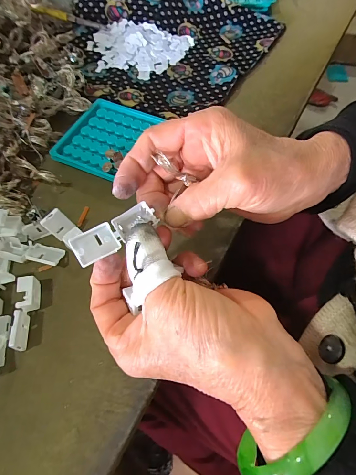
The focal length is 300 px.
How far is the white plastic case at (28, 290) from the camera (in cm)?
24.3
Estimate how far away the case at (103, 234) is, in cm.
19.6
